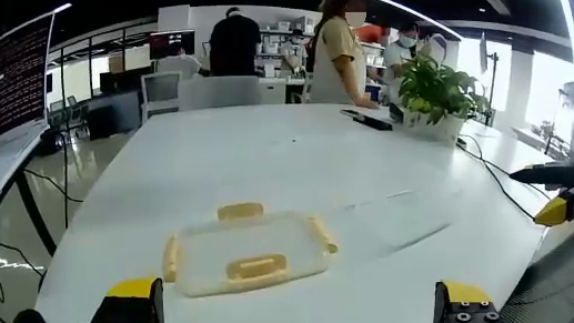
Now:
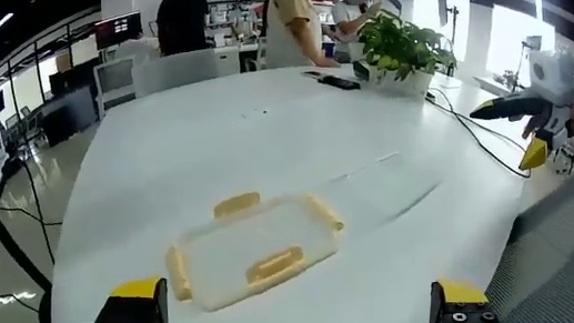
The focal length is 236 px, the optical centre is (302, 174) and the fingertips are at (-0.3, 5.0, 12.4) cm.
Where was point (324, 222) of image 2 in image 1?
[319, 243]
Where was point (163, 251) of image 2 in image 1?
[165, 242]
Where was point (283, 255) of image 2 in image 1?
[265, 260]
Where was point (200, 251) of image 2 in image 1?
[196, 247]
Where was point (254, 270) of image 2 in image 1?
[235, 267]
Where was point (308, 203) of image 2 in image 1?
[308, 223]
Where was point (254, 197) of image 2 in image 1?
[258, 208]
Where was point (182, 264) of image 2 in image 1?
[175, 251]
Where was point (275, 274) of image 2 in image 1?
[257, 277]
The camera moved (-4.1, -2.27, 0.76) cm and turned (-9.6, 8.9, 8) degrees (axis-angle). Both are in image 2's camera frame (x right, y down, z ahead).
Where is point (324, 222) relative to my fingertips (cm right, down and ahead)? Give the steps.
Match in image 1: (319, 243)
Lens distortion: small
Corrected for the turn = (319, 243) rotated by (9.6, -8.9, -8) degrees = (289, 201)
Parallax in x = 289 - 324 = -35 px
Pixels from centre = 289 - 302 = -13 px
Depth = (focal length · move right - pixels from centre · move ahead) / parallax = (236 · (-4.1) - (-13) · 0.76) / (-35) = (-967.6 - (-9.88)) / (-35) = -957.72 / (-35) = 27.4 cm
Right of the camera ≈ 2.7 cm
Down from the camera ≈ 5.7 cm
From the fingertips = (right, down, depth) - fingertips = (2.7, 5.7, 27.4) - (-0.3, 5.0, 12.4) = (3.0, 0.7, 15.0) cm
Between the fingers? no
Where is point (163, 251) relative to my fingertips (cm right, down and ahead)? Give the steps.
Match in image 1: (165, 242)
Lens distortion: noticeable, but triangulation still works here
Corrected for the turn = (165, 242) rotated by (9.6, -8.9, -8) degrees = (127, 228)
Parallax in x = 127 - 163 = -36 px
Pixels from centre = 127 - 302 = -175 px
Depth = (focal length · move right - pixels from centre · move ahead) / parallax = (236 · (-4.1) - (-175) · 0.76) / (-36) = (-967.6 - (-133)) / (-36) = -834.6 / (-36) = 23.2 cm
Right of the camera ≈ -16.3 cm
Down from the camera ≈ 9.0 cm
From the fingertips = (right, down, depth) - fingertips = (-16.3, 9.0, 23.2) - (-0.3, 5.0, 12.4) = (-16.0, 4.0, 10.8) cm
Between the fingers? no
